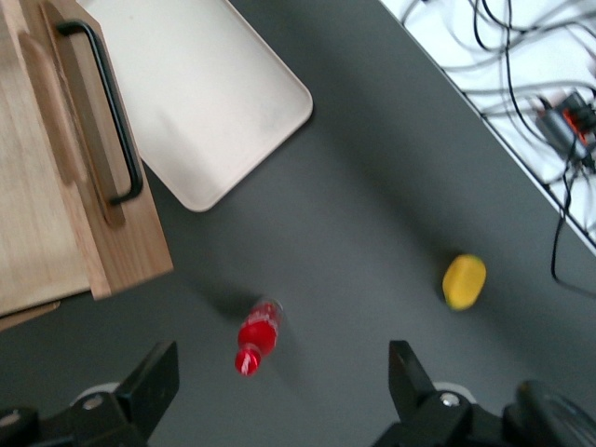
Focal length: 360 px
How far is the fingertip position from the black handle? 12.8 inches
